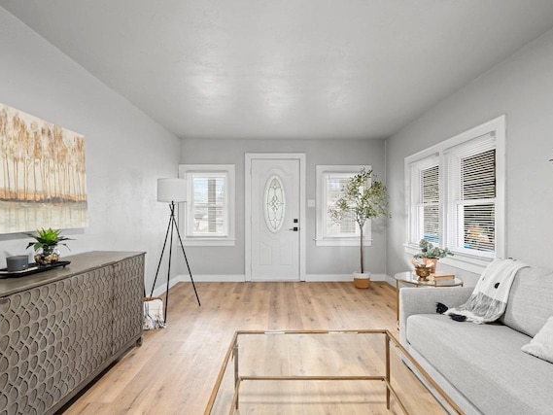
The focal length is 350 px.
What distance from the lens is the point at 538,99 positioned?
2.60 m

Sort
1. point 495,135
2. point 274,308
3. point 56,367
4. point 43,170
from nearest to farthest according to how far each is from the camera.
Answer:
point 56,367 < point 43,170 < point 495,135 < point 274,308

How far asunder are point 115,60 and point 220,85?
0.98 m

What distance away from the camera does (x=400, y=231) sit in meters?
5.46

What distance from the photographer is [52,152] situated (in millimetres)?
2716

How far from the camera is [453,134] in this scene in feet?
12.5

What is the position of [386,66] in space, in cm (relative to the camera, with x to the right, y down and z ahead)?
(97, -124, 311)

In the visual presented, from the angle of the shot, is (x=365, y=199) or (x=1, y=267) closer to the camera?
(x=1, y=267)

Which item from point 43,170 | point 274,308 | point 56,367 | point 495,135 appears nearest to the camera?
point 56,367

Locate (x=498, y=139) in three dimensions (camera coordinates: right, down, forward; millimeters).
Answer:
(1920, -589, 3048)

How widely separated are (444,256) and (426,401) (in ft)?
5.62

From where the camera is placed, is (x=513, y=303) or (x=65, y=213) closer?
(x=513, y=303)

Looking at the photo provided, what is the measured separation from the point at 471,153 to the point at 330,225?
2.92 metres

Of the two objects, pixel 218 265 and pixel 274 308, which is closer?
pixel 274 308

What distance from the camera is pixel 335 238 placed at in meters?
6.14

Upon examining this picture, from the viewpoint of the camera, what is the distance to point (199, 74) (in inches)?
130

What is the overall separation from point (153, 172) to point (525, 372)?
4.54 meters

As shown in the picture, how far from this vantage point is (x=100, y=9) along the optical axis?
87.9 inches

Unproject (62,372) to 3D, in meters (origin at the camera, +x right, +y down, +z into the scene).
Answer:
(-1.29, 1.00, 2.16)

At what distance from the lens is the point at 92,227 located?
3.36 metres

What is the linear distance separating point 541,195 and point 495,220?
619mm

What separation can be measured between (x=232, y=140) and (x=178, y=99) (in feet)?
7.04

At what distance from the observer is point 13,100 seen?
2361 mm
